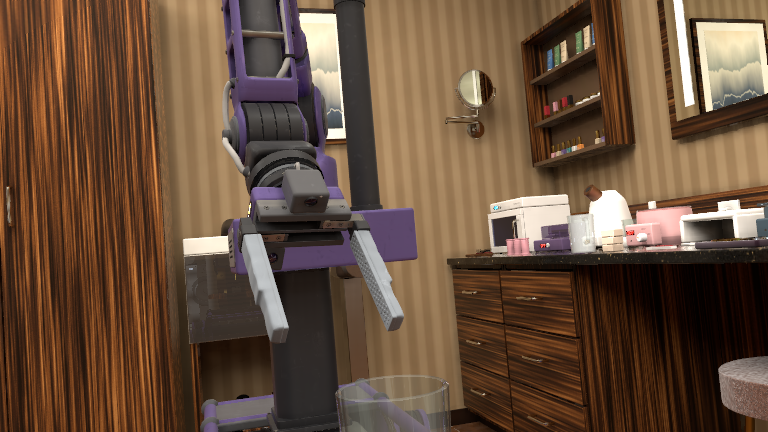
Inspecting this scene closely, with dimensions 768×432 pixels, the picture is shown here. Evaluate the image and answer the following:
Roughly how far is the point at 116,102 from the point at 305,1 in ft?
3.65

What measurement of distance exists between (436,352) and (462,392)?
22.5cm

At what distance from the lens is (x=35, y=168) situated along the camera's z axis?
1976 mm

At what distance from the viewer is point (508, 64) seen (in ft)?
10.14

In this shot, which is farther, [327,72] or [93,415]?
[327,72]

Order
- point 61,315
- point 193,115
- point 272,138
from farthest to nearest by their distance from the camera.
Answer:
1. point 193,115
2. point 61,315
3. point 272,138

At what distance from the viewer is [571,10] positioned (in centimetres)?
265.4

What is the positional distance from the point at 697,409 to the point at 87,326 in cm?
197.2

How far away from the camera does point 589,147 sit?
259.1 cm

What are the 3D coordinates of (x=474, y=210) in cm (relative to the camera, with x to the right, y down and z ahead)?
(42.9, -2.6, 298.2)

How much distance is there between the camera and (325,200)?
0.53 m

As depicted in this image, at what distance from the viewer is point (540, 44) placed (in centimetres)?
308.5

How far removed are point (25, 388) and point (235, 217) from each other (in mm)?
1032

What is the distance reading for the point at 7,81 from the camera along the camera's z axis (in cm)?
197.3

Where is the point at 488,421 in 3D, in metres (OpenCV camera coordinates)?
(0.464, 0.913, 2.796)

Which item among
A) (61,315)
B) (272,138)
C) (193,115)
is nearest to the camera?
(272,138)

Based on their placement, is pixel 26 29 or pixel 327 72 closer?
pixel 26 29

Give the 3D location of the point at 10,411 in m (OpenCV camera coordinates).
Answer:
(-1.131, 0.592, 1.906)

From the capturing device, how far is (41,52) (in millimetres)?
2006

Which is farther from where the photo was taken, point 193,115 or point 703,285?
point 193,115

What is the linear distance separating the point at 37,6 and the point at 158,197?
71.4cm

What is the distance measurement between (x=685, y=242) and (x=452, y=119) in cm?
140.6

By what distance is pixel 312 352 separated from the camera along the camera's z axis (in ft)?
3.18
